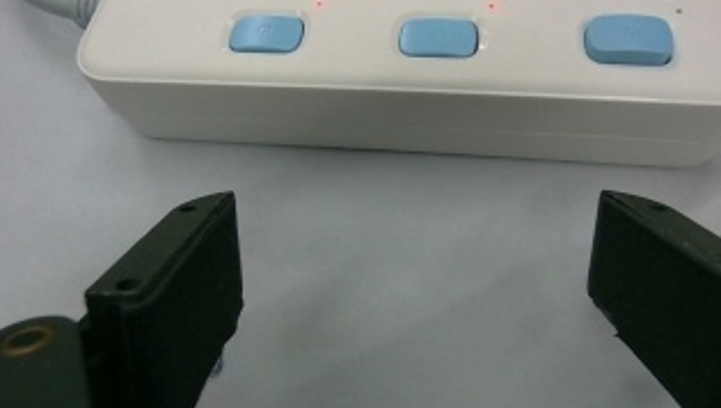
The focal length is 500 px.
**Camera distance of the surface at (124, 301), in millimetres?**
About 62 mm.

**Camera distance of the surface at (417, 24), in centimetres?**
Around 11.7 cm.

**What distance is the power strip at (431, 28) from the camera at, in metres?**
That's 0.116 m.

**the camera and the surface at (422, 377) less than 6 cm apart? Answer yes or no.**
No

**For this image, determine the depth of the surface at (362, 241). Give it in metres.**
It's 0.127 m away.

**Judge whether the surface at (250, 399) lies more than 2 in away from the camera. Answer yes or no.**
Yes

